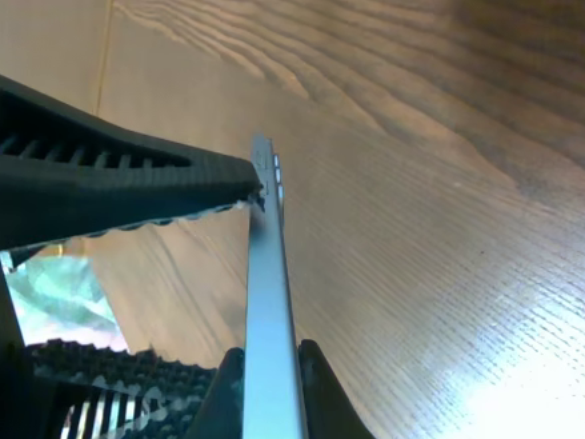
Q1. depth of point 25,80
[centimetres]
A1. 63.5 cm

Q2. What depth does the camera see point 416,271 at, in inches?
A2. 10.0 in

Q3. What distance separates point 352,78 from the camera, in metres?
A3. 0.288 m

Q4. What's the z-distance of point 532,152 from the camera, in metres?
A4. 0.207 m

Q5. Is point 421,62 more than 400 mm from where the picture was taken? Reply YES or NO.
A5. NO

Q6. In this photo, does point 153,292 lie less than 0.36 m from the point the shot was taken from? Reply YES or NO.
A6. NO

